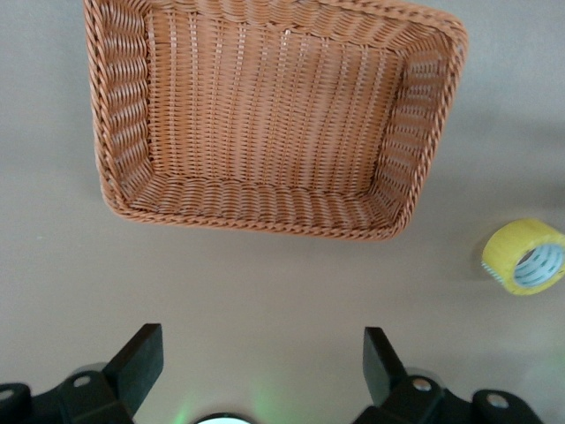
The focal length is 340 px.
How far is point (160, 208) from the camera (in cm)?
37.1
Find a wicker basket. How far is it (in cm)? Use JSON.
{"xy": [267, 115], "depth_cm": 38.6}
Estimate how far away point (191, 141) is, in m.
0.385
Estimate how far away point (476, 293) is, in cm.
57.5
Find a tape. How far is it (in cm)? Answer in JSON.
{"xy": [524, 252], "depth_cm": 48.4}
